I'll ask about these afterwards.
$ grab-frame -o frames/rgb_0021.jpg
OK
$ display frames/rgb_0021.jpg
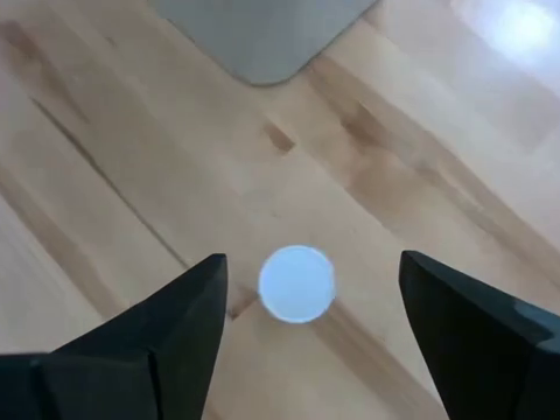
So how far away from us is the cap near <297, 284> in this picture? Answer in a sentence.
The camera is separated from the cap near <297, 284> by 5.1 inches.
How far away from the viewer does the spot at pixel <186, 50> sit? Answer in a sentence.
From where the picture was taken, the spot at pixel <186, 50> is about 9.0 inches away.
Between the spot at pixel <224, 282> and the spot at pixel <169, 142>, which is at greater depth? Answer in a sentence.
Checking the spot at pixel <224, 282> against the spot at pixel <169, 142>, the farther from the camera turns out to be the spot at pixel <169, 142>.
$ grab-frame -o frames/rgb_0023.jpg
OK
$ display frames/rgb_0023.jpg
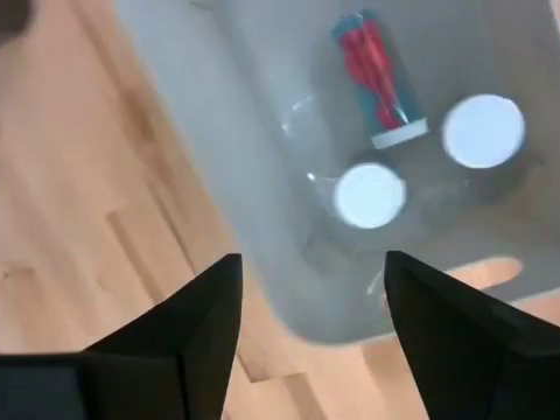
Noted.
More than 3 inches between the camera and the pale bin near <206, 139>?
yes
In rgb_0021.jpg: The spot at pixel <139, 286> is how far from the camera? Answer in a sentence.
By my estimate, the spot at pixel <139, 286> is 7.5 inches from the camera.
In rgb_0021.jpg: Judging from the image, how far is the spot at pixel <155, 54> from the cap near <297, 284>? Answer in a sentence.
Between the spot at pixel <155, 54> and the cap near <297, 284>, the distance is 6.8 inches.
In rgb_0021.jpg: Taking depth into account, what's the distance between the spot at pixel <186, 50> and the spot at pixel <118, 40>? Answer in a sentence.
The vector from the spot at pixel <186, 50> to the spot at pixel <118, 40> has a length of 1.7 inches.
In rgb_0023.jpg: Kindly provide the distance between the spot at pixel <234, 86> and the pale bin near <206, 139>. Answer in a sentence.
The vector from the spot at pixel <234, 86> to the pale bin near <206, 139> has a length of 2.4 inches.
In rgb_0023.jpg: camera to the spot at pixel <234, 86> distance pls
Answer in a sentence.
The spot at pixel <234, 86> lies at roughly 8.2 inches from the camera.
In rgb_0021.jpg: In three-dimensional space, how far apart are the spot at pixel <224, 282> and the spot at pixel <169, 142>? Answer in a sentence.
The direct distance between the spot at pixel <224, 282> and the spot at pixel <169, 142> works out to 5.3 inches.
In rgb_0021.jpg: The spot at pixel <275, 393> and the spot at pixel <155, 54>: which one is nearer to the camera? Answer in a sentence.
Weighing the spot at pixel <275, 393> against the spot at pixel <155, 54> for camera distance, the nearer is the spot at pixel <275, 393>.
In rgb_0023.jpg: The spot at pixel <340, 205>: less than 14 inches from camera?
yes
